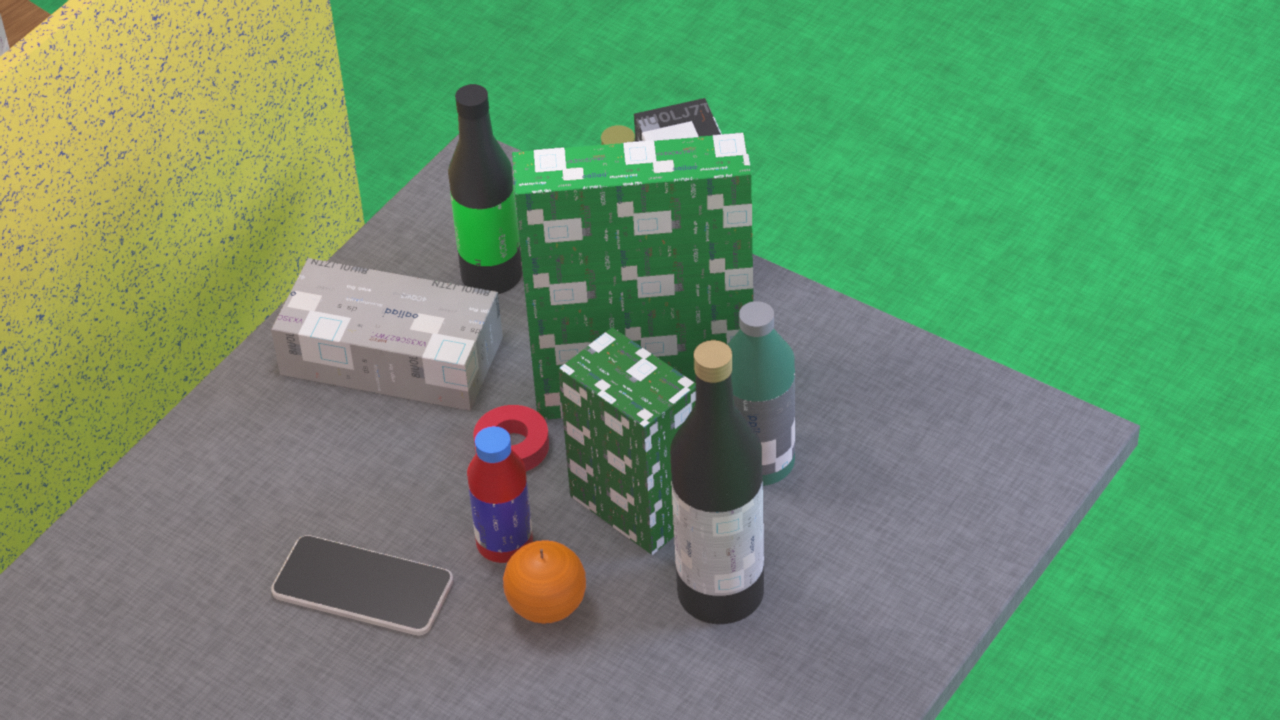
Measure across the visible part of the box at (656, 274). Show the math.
Actual size: about 20.1 cm
Endpoints: (524, 286), (752, 267)
Apparent size = sqrt((752 - 524)^2 + (286 - 267)^2) = 229 px
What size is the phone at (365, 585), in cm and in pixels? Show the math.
Actual size: about 14.9 cm
Endpoints: (283, 565), (441, 604)
Apparent size = sqrt((441 - 283)^2 + (604 - 565)^2) = 163 px
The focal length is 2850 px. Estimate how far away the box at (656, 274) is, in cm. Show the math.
Distance = focal length * actual size / apparent size = 2850 * 20.1 / 229 = 250.2 cm
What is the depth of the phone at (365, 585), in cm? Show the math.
Distance = focal length * actual size / apparent size = 2850 * 14.9 / 163 = 260.5 cm
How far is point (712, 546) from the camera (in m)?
2.392
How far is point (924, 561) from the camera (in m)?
2.507
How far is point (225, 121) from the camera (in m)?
2.869
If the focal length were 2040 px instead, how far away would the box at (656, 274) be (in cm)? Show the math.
Distance = focal length * actual size / apparent size = 2040 * 20.1 / 229 = 179.1 cm
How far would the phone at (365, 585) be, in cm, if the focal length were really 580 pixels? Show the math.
Distance = focal length * actual size / apparent size = 580 * 14.9 / 163 = 53.0 cm
